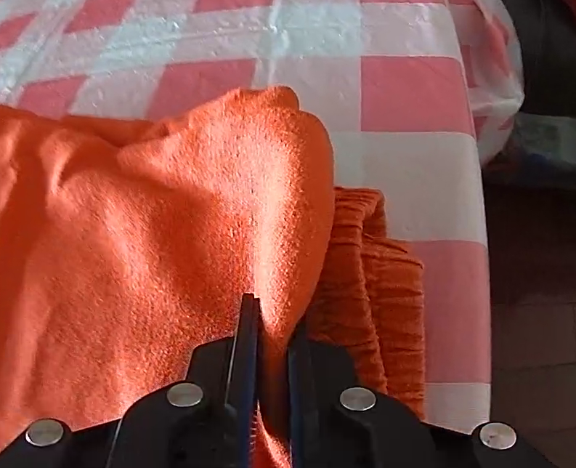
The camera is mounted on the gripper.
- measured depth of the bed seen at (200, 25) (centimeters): 26.3
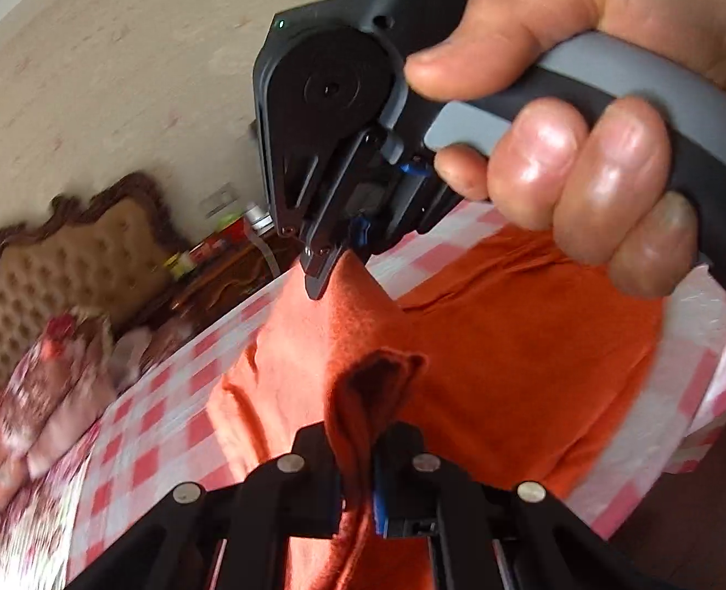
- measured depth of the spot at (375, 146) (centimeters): 11.1
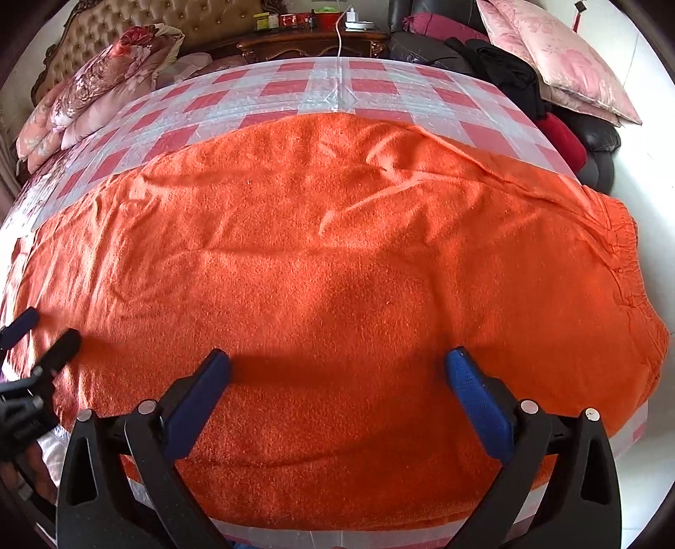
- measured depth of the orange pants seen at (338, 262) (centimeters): 12.3
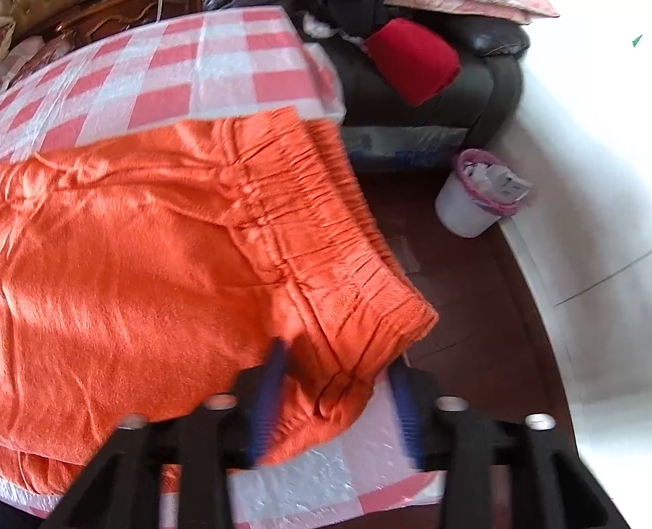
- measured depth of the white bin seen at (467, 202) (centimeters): 81.6
